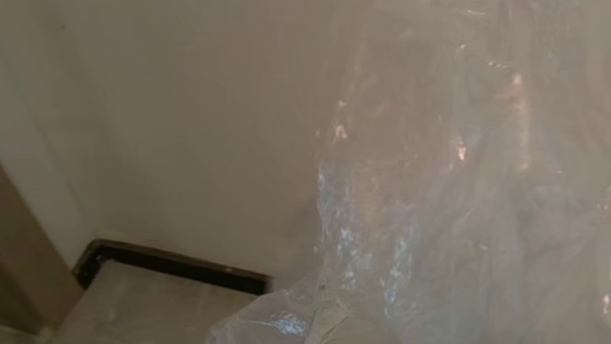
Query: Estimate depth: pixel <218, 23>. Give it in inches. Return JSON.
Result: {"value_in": 20.8}
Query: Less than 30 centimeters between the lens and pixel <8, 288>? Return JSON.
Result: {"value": false}
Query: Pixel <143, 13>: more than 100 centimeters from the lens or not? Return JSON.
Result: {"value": false}
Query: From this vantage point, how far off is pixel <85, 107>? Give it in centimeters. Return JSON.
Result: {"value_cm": 68.3}
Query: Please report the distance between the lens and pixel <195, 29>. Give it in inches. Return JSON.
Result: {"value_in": 21.4}
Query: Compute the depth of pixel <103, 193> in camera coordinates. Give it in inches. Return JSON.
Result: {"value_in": 32.1}
